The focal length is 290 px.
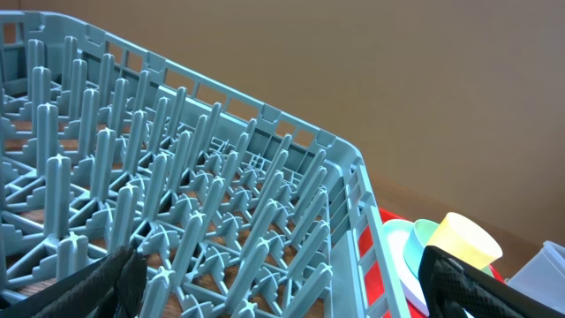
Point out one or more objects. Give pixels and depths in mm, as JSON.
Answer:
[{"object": "cup", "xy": [463, 240], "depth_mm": 358}]

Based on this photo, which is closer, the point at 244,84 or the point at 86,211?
the point at 86,211

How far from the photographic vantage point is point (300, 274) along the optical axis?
294mm

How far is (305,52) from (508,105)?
0.426 m

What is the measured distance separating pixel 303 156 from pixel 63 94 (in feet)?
1.130

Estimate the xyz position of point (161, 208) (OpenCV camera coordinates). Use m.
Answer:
(-0.132, 0.052, 0.311)

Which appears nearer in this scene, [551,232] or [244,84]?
[244,84]

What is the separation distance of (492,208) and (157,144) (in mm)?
749

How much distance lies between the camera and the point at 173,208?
29.9cm

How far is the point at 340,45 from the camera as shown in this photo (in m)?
0.550

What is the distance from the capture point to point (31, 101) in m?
0.346

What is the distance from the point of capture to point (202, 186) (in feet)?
1.175

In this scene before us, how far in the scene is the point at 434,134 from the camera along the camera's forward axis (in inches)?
24.18

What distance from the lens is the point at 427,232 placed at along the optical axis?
41.4 centimetres

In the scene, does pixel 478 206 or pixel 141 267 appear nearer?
pixel 141 267

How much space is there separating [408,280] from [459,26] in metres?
0.454

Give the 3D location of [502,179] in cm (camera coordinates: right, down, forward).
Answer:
(50.2, 4.5, 64.8)

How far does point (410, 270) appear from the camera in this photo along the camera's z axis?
397 mm
